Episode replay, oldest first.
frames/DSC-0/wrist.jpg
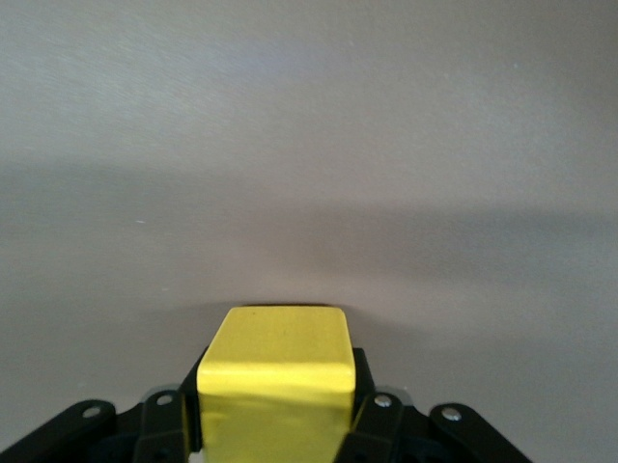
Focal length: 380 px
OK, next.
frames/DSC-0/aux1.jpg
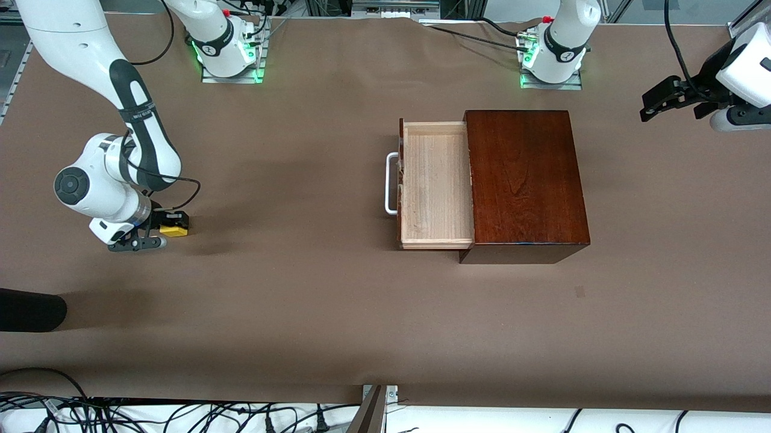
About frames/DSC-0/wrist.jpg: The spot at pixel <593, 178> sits 15.4 cm from the camera.
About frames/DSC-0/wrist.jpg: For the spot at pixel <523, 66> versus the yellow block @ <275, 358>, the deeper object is the spot at pixel <523, 66>.
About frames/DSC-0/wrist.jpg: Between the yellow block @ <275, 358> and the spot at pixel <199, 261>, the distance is 6.4 cm.
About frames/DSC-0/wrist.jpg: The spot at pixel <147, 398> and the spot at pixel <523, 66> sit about 18.1 cm from each other.
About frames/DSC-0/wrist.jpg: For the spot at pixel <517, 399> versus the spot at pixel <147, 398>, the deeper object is the spot at pixel <517, 399>.
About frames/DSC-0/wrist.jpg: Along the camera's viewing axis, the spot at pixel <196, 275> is 16.6 cm out.
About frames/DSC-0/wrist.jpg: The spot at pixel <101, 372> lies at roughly 17.7 cm from the camera.
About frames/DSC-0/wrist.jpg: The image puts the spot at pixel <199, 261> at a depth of 16.4 cm.
